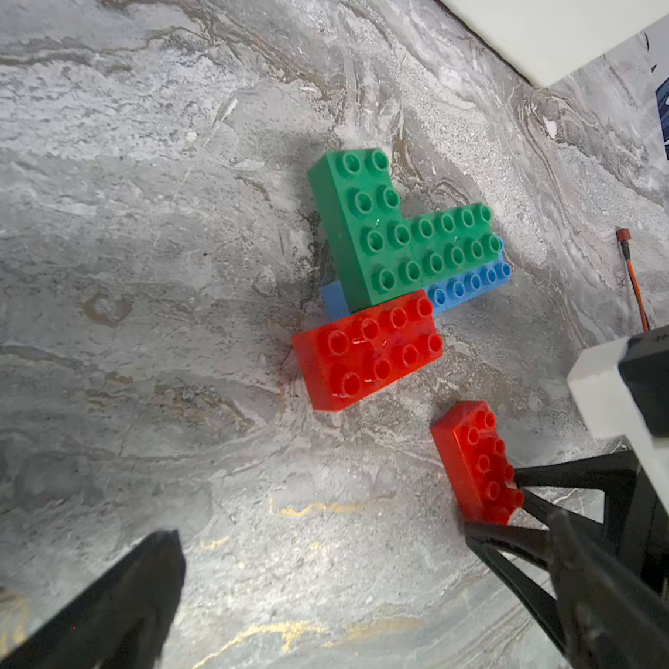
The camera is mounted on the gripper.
Input: Find the gripper displacement, left-right and up-down in the camera view, that aligns it with the blue brick at (466, 291).
Output: right: 59 mm, up: 5 mm
Input: fingertips to the scattered lego at (470, 445), forward component along the tool axis only?
Output: ~106 mm
Input: How far is the blue brick at (466, 291) in front of your fingers, counting only the gripper's forward direction?
Output: ~153 mm
Input: The scattered lego at (470, 445) - right of the hand or not? True or false?
Output: true
